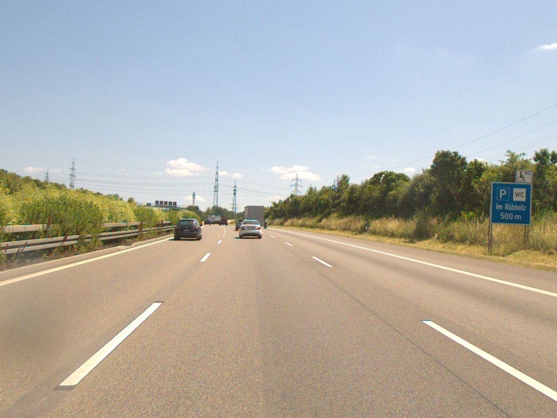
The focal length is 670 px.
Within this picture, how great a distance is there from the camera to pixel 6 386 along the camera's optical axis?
20.1 feet

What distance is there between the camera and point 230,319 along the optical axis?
1043 cm

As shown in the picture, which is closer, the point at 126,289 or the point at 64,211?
the point at 126,289

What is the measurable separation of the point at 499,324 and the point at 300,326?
3134 mm

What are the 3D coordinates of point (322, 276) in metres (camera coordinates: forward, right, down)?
(18.42, 1.21, 1.77)

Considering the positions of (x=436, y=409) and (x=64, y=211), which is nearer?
(x=436, y=409)

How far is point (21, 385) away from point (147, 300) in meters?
6.52

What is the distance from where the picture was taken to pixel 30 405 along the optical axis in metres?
5.52

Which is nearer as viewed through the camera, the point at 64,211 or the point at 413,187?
the point at 64,211

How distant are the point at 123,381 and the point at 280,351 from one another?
7.01ft

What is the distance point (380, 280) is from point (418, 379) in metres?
11.1

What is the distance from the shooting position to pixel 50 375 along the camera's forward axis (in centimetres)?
662

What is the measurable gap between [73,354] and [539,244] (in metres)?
28.6

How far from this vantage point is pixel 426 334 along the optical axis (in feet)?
29.9

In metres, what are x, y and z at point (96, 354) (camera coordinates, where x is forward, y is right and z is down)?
(7.57, -2.05, 1.56)

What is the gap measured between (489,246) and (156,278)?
21694 mm

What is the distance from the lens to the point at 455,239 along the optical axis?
44.0 m

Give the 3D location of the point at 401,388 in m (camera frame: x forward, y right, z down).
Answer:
(6.15, 1.13, 1.57)

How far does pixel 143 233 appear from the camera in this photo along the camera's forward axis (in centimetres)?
4185

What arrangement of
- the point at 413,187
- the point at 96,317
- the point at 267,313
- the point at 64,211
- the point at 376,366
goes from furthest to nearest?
the point at 413,187
the point at 64,211
the point at 267,313
the point at 96,317
the point at 376,366

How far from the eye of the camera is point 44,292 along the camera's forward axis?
13735mm

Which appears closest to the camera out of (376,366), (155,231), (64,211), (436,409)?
(436,409)

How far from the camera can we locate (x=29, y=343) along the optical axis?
26.8 ft
